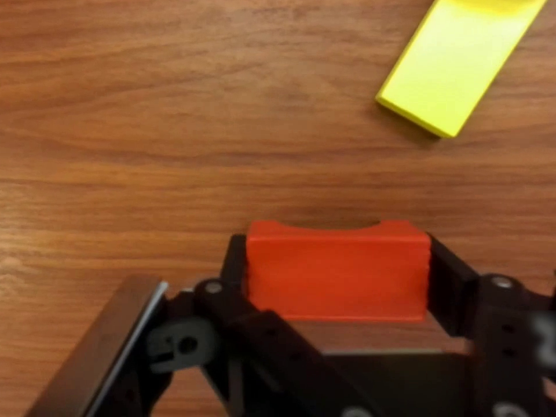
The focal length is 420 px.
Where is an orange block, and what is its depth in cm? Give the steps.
Pixel: (341, 275)
Opposite edges: (338, 230), (338, 320)
Span in the image = 320 - 230 = 90 px
Real span ≈ 3.2 cm
Distance from the camera = focal length · real span / span in the image = 420 · 3.2 / 90 = 14.9 cm
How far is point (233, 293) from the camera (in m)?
0.116
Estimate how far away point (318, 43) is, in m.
0.168
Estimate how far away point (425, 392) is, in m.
0.084
